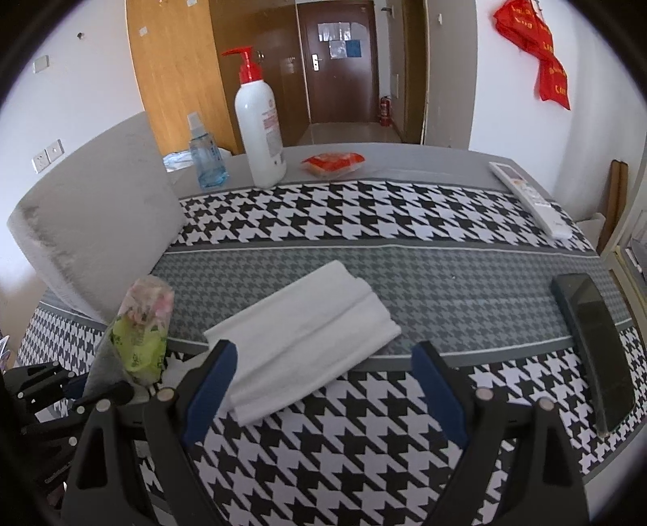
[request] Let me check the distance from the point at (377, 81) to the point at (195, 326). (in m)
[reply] I'd say 3.793 meters.
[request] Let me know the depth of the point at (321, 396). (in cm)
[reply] About 13.7 centimeters from the camera.
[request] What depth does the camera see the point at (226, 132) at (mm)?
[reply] It's 1157 millimeters away.
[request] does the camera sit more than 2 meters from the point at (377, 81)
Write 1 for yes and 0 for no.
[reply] 1
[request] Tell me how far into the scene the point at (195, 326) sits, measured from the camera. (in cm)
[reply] About 17.8 centimeters from the camera.
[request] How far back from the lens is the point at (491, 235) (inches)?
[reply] 8.6 inches from the camera.
